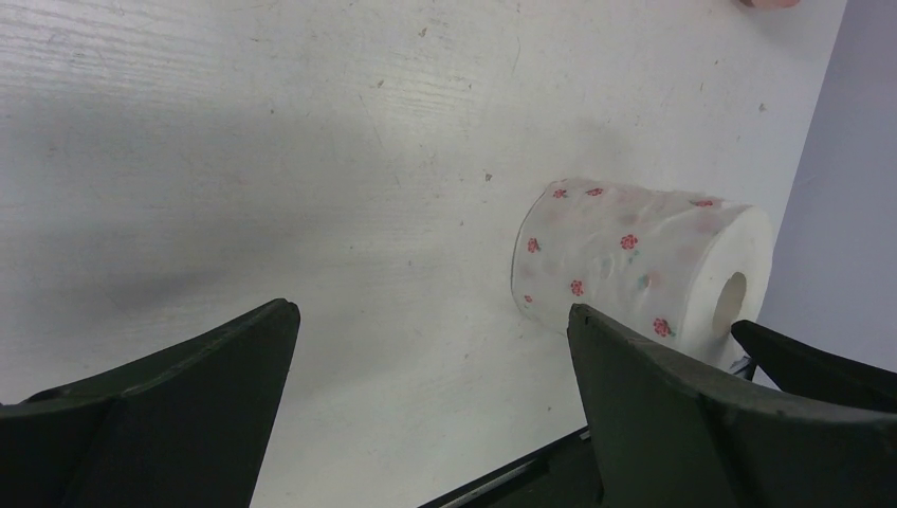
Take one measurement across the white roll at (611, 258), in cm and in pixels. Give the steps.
True size ≈ 15.1 cm
Endpoints: (517, 238), (764, 293)
Size in the image = √((764 - 517)² + (293 - 238)²) = 253 px
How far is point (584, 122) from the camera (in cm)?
30.9
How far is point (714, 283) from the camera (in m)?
0.226
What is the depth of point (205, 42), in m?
0.164
